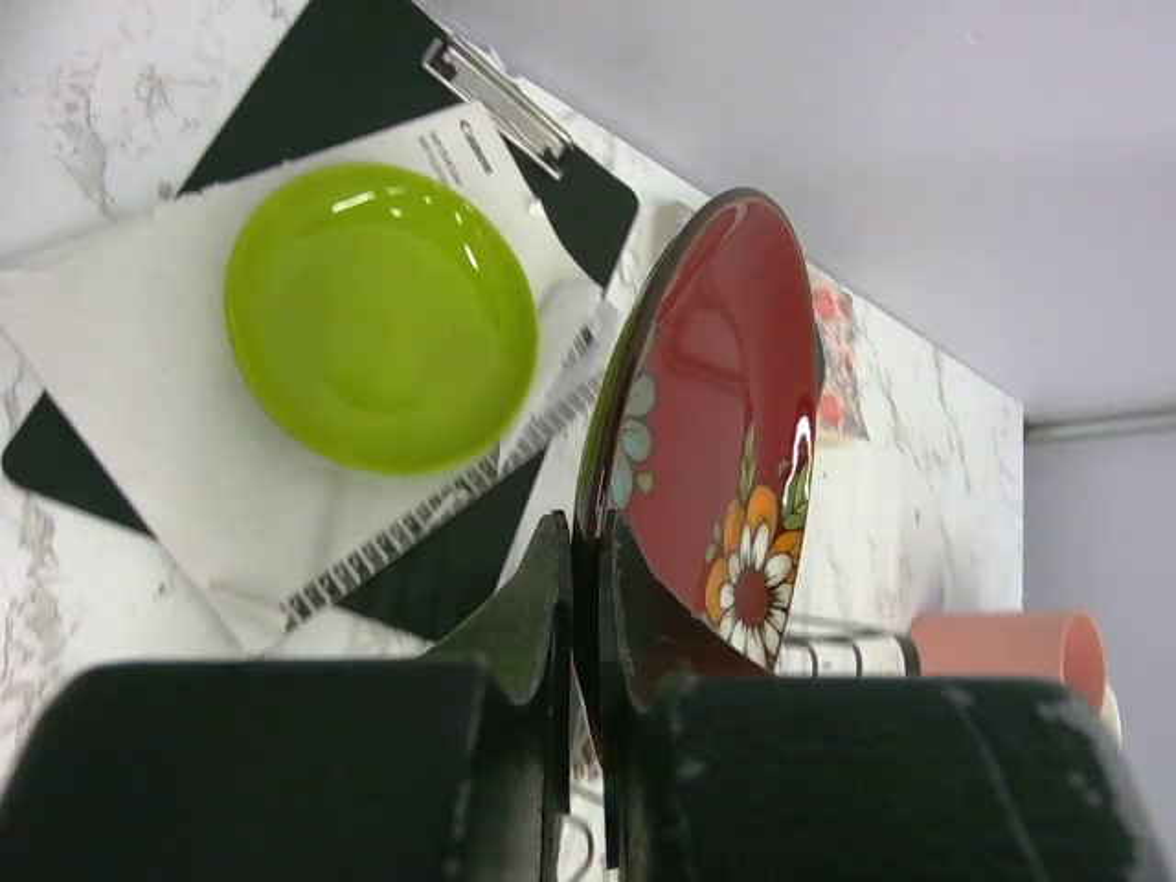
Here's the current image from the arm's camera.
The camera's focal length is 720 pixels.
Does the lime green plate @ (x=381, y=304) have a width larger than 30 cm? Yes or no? No
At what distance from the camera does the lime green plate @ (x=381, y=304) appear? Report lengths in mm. 348 mm from the camera.
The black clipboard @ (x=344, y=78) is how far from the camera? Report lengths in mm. I'd say 363 mm.
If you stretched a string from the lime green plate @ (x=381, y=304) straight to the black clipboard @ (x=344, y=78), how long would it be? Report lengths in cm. Somewhere around 12.1 cm.
